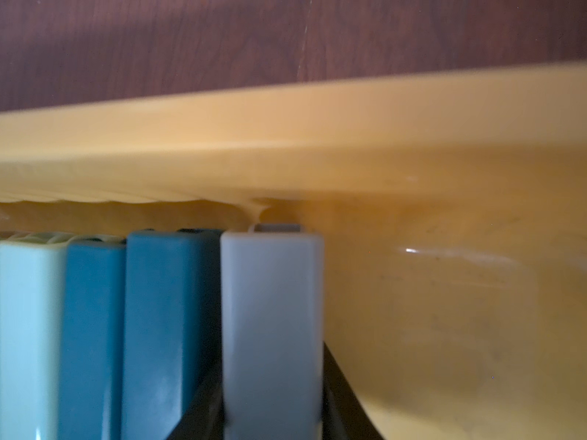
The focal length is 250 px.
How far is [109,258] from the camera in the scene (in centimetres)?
7.6

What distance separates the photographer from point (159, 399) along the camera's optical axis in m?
0.067

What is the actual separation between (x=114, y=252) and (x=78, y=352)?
34 millimetres

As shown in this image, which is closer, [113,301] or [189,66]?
[113,301]

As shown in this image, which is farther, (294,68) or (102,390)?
(294,68)

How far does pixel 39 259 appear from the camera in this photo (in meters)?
0.080

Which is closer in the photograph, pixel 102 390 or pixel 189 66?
pixel 102 390

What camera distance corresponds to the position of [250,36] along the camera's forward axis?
0.105 metres

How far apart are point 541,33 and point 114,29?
0.580 ft

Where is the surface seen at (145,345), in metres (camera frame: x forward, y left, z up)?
(0.069, 0.043, -0.034)

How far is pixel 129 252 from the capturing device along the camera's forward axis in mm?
71

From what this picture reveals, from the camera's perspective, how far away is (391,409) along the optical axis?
98 mm

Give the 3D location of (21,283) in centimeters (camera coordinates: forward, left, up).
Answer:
(8.2, 9.6, -2.1)

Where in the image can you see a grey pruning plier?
(272, 305)

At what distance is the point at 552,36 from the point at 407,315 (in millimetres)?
102

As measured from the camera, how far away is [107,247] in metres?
0.077

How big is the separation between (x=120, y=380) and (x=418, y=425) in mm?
106

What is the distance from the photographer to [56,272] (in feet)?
0.266
